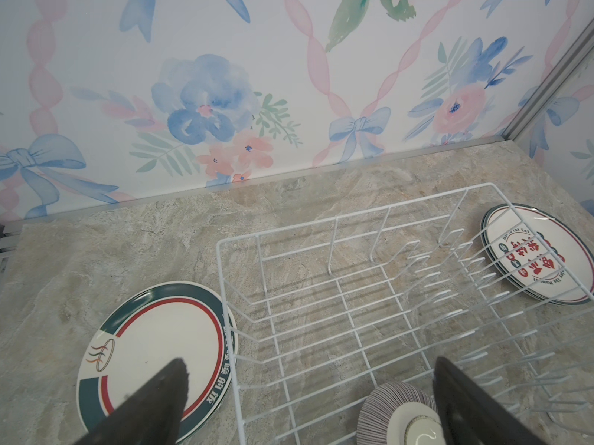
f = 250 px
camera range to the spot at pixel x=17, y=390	31.5 cm.
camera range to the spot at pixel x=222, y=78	39.0 cm.
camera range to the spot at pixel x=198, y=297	36.3 cm.
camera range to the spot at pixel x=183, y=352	33.2 cm.
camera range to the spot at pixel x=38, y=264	40.3 cm.
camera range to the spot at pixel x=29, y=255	41.1 cm.
